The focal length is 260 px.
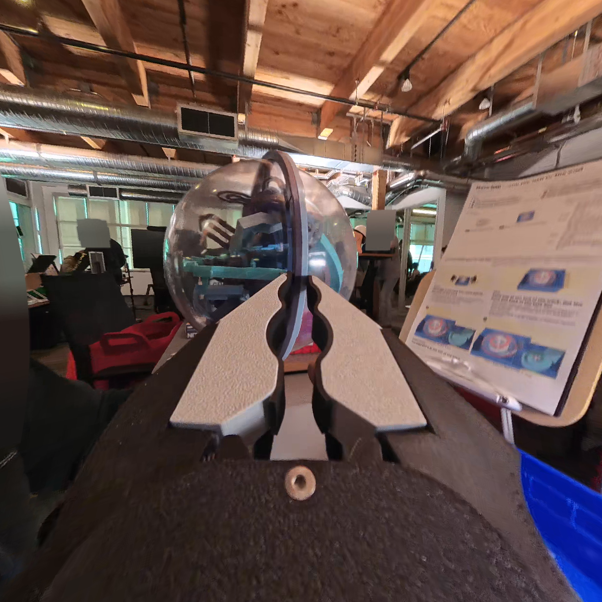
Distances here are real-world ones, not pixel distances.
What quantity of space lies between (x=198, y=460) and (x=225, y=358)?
3.0 cm

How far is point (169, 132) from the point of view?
3173 millimetres

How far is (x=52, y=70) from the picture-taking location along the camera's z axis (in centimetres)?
317.1

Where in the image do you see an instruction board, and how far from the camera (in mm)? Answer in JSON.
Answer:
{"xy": [508, 299], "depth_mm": 467}

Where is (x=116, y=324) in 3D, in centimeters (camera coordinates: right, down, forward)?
(-90.2, 11.4, 127.6)

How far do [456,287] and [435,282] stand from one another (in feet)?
0.188

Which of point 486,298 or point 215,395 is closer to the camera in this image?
point 215,395

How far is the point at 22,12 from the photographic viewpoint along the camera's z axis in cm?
249.0

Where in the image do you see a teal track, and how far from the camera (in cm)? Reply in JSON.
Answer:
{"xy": [233, 270], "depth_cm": 15.5}

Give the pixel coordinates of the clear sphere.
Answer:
(259,245)

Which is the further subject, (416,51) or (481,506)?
(416,51)

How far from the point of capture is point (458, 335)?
20.50 inches

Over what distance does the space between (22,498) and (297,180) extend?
462 millimetres

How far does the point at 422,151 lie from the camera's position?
4565mm

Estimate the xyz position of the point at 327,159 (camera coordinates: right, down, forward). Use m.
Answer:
(0.389, -2.092, 3.818)

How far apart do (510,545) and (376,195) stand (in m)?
5.193

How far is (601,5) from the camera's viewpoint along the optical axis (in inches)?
76.91

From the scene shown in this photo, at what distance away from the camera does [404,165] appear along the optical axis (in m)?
4.265

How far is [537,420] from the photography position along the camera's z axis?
381 mm
